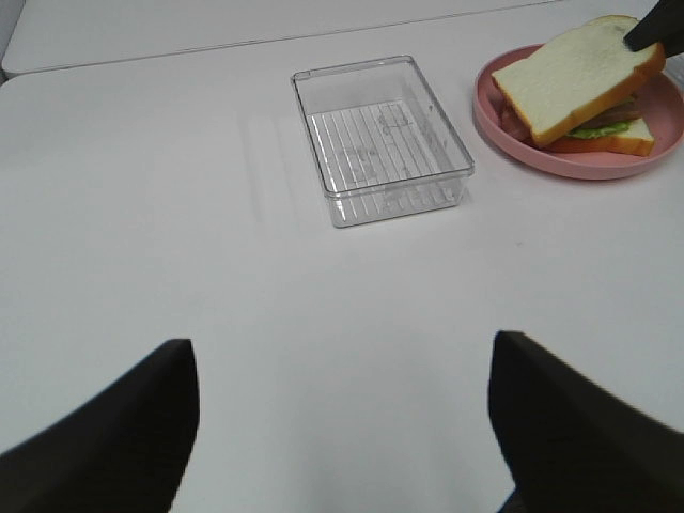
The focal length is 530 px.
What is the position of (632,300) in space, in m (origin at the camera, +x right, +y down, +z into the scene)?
(0.230, 0.053, 0.419)

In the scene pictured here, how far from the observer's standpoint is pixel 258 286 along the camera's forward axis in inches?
17.23

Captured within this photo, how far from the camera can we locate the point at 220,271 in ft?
1.471

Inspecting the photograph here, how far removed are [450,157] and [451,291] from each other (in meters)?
0.138

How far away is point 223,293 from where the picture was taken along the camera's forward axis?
434mm

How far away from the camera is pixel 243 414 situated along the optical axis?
1.204 feet

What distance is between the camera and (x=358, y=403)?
370 millimetres

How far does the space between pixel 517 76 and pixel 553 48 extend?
0.043 metres

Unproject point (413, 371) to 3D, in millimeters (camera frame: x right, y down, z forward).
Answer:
(53, 101, 384)

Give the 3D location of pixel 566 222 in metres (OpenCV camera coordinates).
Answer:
(0.203, -0.009, 0.475)

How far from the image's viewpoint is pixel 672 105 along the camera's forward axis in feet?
1.779

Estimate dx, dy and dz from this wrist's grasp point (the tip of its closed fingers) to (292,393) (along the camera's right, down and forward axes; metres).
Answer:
(-0.034, 0.082, 0.255)

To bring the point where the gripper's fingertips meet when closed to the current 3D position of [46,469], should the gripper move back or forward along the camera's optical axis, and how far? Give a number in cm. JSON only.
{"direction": "back", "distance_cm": 5.1}

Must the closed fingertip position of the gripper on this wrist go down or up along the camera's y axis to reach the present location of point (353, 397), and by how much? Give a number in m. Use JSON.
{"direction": "down", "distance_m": 0.084}

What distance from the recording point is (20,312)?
0.427 metres

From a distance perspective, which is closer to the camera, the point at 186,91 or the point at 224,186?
the point at 224,186

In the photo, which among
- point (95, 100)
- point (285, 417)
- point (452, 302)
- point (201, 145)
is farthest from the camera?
point (95, 100)

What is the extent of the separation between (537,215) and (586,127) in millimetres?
110

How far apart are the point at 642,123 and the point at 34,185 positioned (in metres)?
0.601

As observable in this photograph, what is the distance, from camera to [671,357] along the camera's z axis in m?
0.386

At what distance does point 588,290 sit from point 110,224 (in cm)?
41.8

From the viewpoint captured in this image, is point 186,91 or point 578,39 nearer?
point 578,39

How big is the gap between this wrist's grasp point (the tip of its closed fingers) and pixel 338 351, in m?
0.282

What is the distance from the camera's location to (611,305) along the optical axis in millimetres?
417

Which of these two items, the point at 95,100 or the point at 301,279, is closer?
the point at 301,279

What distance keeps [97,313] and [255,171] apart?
0.648 feet

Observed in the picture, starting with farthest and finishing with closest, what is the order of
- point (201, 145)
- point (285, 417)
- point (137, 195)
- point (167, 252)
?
1. point (201, 145)
2. point (137, 195)
3. point (167, 252)
4. point (285, 417)
